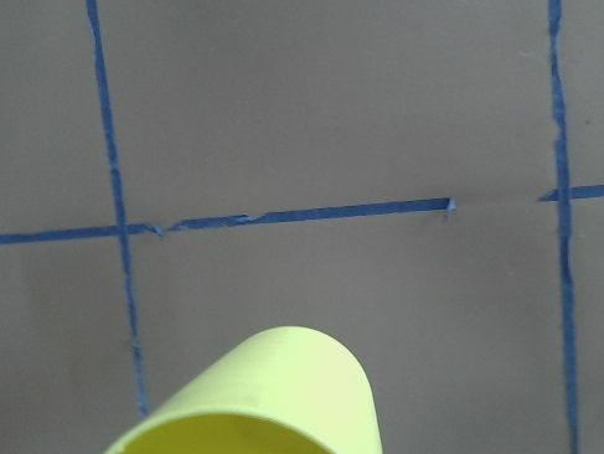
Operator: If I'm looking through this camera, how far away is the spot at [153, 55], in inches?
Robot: About 20.4 inches.
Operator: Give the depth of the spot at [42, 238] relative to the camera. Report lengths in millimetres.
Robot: About 565 millimetres.
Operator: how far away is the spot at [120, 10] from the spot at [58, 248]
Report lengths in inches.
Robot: About 9.1 inches.
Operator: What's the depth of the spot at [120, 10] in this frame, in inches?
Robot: About 20.4 inches.
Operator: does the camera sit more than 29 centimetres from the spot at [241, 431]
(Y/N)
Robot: N.
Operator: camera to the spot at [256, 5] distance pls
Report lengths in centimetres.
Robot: About 49.2 centimetres.
